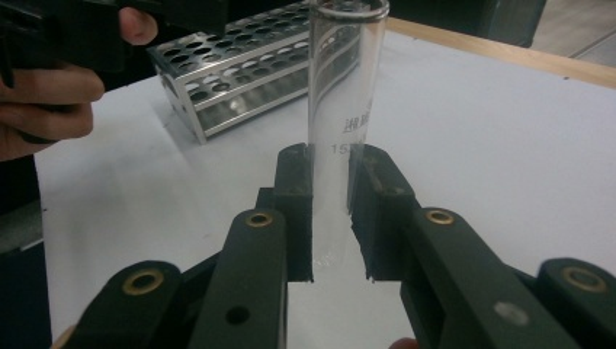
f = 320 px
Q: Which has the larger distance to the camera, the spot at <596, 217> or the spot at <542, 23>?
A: The spot at <542, 23>
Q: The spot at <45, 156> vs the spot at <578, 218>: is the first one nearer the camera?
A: No
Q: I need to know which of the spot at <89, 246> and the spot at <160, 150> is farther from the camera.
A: The spot at <160, 150>
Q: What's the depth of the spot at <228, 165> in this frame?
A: About 292 mm
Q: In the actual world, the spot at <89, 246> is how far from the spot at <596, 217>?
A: About 359 mm
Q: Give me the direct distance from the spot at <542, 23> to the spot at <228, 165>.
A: About 2716 mm
